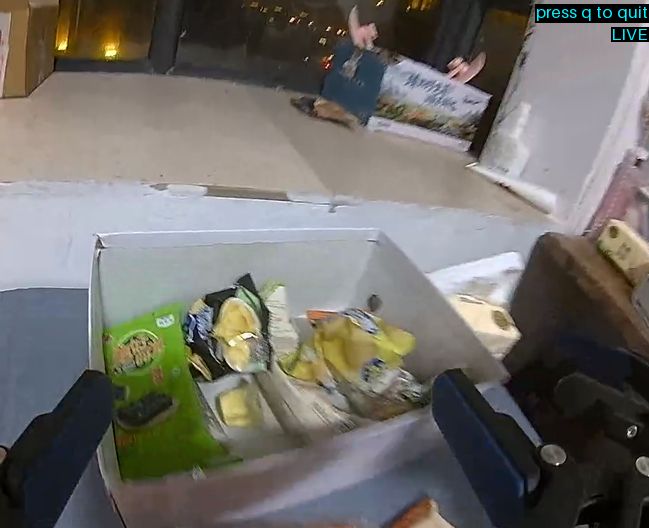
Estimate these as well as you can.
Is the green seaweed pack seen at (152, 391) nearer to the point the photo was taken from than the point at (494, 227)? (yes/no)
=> Yes
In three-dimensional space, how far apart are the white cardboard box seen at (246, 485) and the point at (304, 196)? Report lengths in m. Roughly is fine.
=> About 0.30 m
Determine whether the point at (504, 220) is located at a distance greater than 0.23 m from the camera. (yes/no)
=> Yes
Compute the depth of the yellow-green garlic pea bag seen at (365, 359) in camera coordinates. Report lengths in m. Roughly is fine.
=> About 0.30 m
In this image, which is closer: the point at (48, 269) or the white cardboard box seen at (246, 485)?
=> The white cardboard box seen at (246, 485)
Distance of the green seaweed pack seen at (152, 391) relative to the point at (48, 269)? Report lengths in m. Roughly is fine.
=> About 0.19 m
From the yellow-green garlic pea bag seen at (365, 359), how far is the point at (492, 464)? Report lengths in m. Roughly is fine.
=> About 0.22 m
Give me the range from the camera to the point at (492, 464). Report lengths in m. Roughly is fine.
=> About 0.08 m
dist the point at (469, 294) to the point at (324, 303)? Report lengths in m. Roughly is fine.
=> About 0.17 m
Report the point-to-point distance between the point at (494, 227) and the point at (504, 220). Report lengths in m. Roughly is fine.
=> About 0.02 m
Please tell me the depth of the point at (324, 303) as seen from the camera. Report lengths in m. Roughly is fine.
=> About 0.43 m
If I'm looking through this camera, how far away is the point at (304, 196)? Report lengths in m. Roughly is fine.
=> About 0.41 m
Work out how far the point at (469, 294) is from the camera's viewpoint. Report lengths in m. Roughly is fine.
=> About 0.41 m
